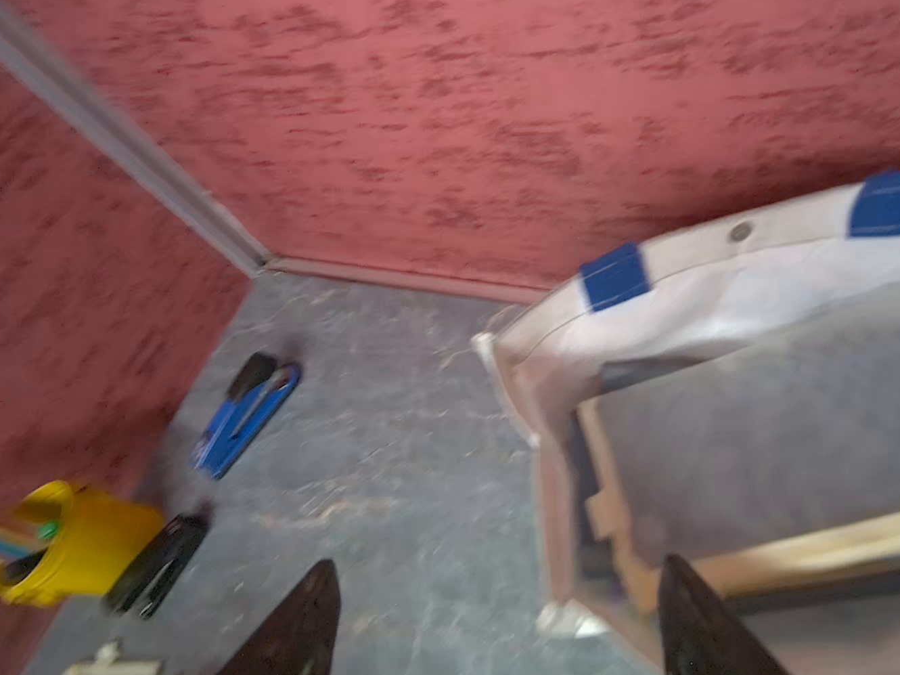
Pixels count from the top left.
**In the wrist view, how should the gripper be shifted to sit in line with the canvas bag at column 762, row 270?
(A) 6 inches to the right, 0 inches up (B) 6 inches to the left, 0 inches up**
A

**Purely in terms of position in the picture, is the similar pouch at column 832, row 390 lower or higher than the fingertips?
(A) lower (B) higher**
B

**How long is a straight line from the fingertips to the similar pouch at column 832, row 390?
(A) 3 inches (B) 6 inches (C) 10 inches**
C

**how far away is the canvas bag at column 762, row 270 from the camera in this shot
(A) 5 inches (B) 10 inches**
B

